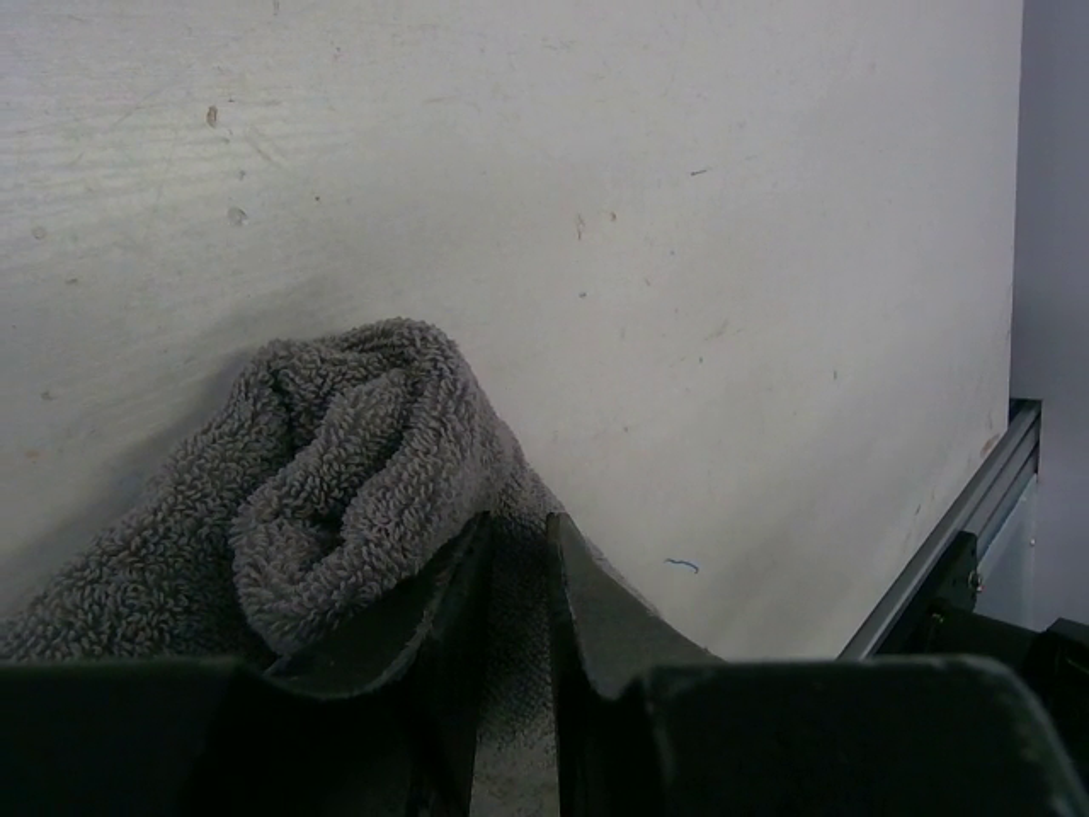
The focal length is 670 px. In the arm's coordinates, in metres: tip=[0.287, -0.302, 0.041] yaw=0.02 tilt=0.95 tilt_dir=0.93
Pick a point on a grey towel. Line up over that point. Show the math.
Grey towel: pixel (353, 450)
Where the gripper would land: (519, 523)
Offset right in the picture ≈ -0.038 m
Offset up in the picture ≈ 0.022 m
Picture right, in the arm's axes = (cos(yaw), sin(yaw)) = (cos(0.02), sin(0.02)) = (1.000, 0.020)
Picture up, in the arm's axes = (-sin(yaw), cos(yaw)) = (-0.020, 1.000)
Move = offset right × picture right + offset up × picture up = -0.038 × (1.000, 0.020) + 0.022 × (-0.020, 1.000) = (-0.038, 0.021) m
Goal = tip + move = (0.287, -0.302) + (-0.038, 0.021) = (0.249, -0.281) m
Distance to move = √((-0.038)² + 0.021²) = 0.043 m
Lined up already (within 0.02 m)? 0.043 ≥ 0.02, so no
